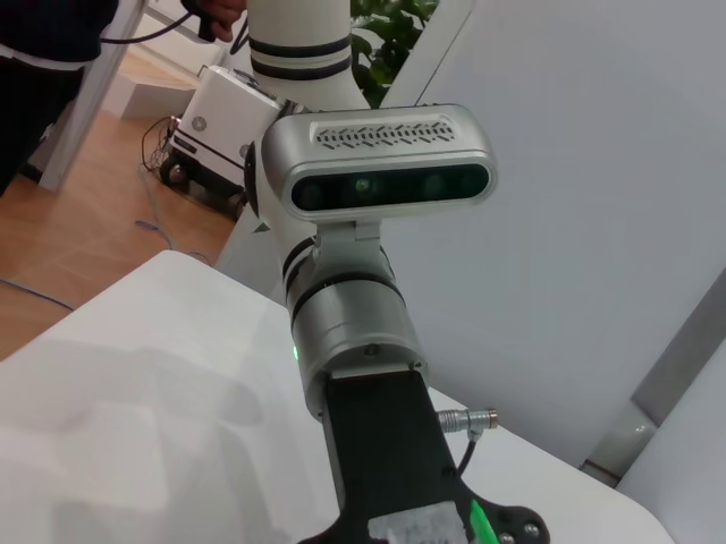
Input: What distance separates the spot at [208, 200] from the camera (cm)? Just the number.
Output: 389.8
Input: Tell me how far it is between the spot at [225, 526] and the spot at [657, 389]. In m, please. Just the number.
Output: 0.612
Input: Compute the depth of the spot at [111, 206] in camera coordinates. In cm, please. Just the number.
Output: 307.3
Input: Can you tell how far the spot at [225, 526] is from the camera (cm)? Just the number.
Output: 36.7
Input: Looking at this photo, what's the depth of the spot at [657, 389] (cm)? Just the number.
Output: 81.7
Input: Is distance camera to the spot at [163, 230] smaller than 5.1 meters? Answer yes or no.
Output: Yes
